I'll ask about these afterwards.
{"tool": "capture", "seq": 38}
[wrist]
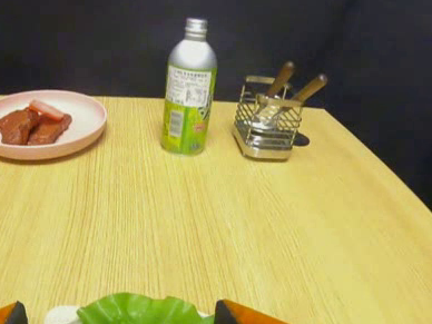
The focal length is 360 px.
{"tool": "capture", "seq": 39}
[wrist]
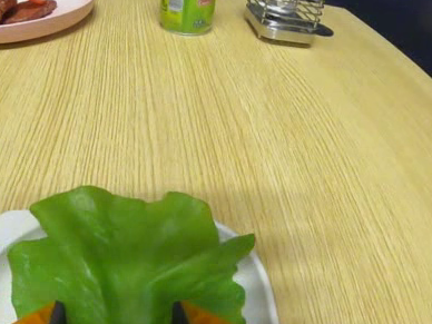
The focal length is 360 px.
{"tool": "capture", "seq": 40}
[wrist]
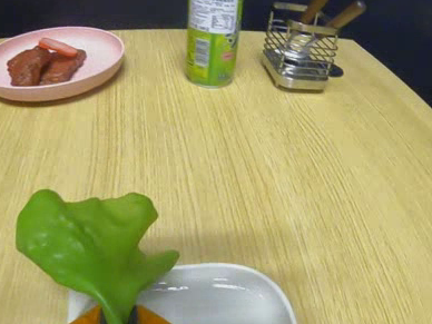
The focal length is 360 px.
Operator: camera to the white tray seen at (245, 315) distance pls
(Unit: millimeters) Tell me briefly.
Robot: That's 219 mm.
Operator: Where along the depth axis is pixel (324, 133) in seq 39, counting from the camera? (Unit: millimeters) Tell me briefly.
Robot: The camera is 299 mm from pixel (324, 133) in seq 39.
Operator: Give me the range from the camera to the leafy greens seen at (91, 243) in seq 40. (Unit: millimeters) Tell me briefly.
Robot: Around 147 mm.
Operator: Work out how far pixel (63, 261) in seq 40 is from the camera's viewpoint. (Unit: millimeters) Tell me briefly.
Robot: It's roughly 139 mm from the lens.
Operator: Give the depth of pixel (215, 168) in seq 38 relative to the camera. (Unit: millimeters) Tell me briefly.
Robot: About 490 mm.
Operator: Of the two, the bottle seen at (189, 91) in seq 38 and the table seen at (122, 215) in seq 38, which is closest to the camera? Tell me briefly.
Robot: The closer one is the table.
